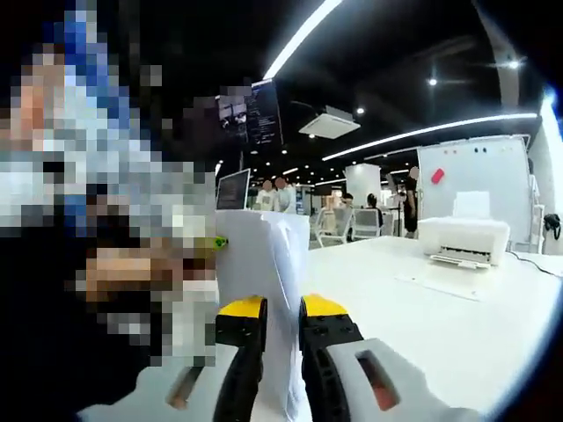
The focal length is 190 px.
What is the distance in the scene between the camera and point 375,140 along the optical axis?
3983 millimetres

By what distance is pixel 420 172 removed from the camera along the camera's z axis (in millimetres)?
1000

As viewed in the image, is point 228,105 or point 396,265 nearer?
point 396,265

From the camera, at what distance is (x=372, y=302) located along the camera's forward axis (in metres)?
0.33

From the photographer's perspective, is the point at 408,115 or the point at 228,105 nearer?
the point at 228,105

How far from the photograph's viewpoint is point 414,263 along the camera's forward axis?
1.725ft

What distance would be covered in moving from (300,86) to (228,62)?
1167mm

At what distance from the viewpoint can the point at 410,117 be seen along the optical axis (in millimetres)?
2687

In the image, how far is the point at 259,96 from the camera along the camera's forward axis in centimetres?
76.9

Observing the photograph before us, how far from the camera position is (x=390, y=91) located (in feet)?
7.04

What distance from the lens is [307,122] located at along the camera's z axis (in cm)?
314.9

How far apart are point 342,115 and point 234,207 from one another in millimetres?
2911

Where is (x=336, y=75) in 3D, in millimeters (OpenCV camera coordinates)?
(786, -2014, 2041)

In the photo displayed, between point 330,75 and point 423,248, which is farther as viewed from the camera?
point 330,75

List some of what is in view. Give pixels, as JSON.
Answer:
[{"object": "whiteboard", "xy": [471, 180]}, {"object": "white table", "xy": [440, 324]}, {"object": "printer", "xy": [464, 237]}]

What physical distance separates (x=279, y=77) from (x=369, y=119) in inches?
80.84

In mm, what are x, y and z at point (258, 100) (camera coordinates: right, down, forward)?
(-117, -554, 778)

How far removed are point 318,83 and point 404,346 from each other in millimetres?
3057
